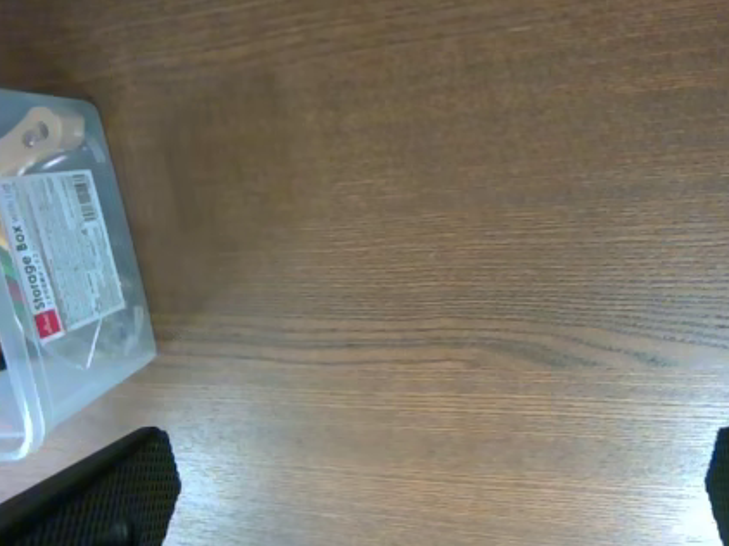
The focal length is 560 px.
Q: Horizontal centring check: should the container at pixel (16, 292) move left or right, with the camera held still?
A: Right.
Q: To be centred horizontally in the shot, must the white label at pixel (50, 211) move to the right or to the left?
A: Right.
